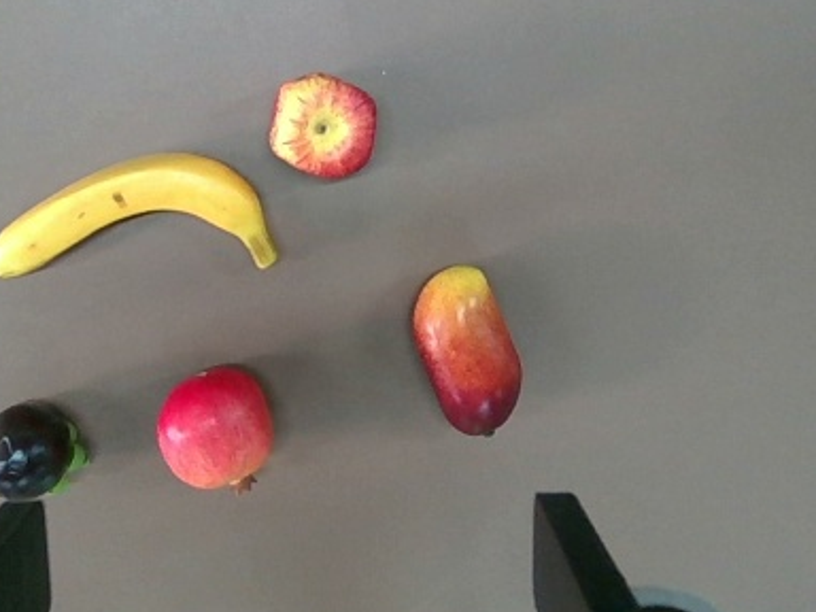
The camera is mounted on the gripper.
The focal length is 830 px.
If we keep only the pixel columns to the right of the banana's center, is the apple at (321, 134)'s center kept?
yes

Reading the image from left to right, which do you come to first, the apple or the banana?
the banana

